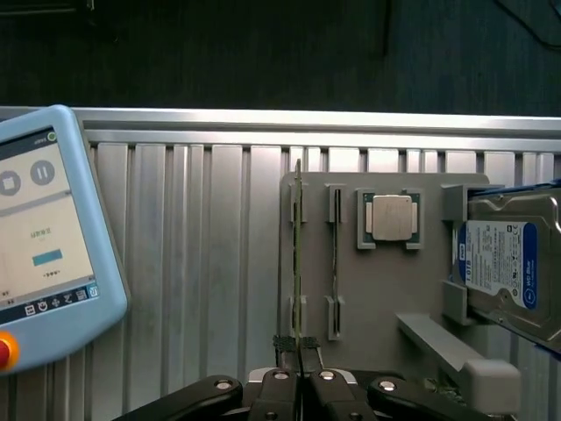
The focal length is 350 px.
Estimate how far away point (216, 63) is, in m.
1.201
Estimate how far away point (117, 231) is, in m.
0.354
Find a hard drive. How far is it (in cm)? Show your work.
Position in the image: (507, 263)
Endpoints: (507, 189), (507, 327)
Size in pixels = 327 - 189 = 138 px
Physical size ≈ 10.4 cm
Depth = focal length × physical size / size in pixels = 350 × 10.4 / 138 = 26.4 cm
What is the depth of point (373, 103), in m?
1.205
